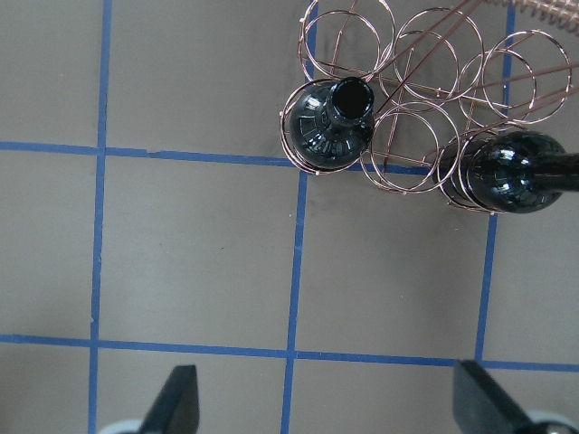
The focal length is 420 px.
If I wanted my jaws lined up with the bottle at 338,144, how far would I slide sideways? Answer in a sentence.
The side-to-side move that centers the gripper on the bottle at 338,144 is 25 millimeters right.
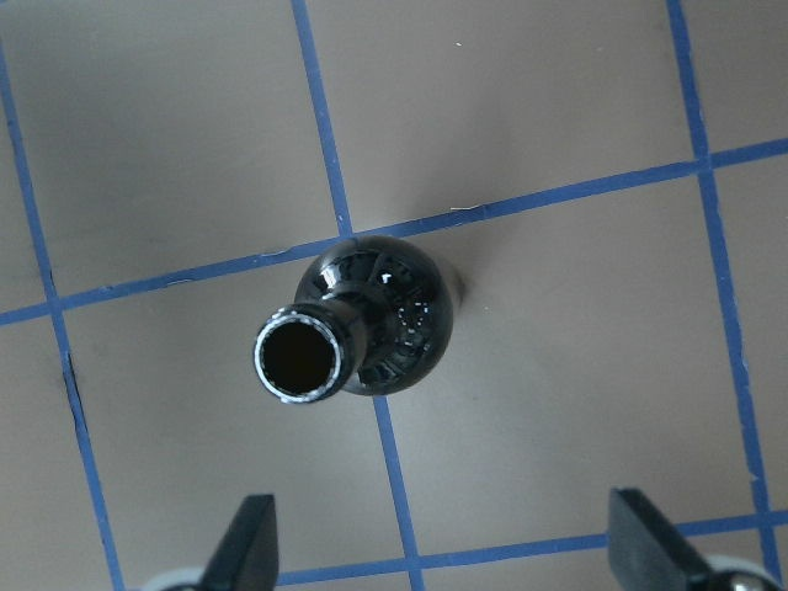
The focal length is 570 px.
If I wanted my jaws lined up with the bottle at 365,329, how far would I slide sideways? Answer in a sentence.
The side-to-side move that centers the gripper on the bottle at 365,329 is 23 millimeters left.
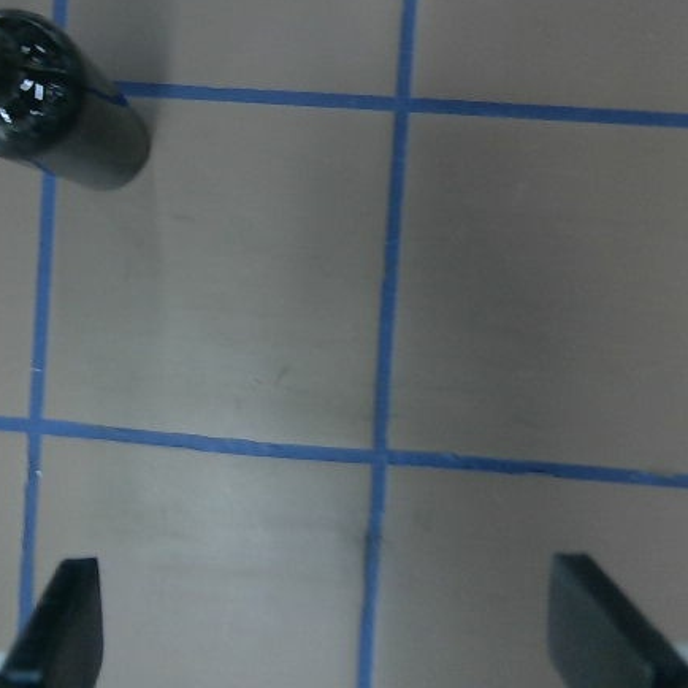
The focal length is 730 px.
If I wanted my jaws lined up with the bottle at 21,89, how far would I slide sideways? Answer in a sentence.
The side-to-side move that centers the gripper on the bottle at 21,89 is 120 millimeters left.
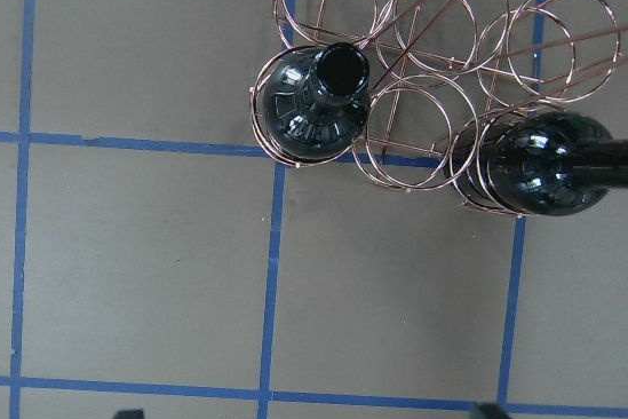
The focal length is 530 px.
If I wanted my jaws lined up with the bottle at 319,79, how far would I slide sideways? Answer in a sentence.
The side-to-side move that centers the gripper on the bottle at 319,79 is 14 millimeters right.
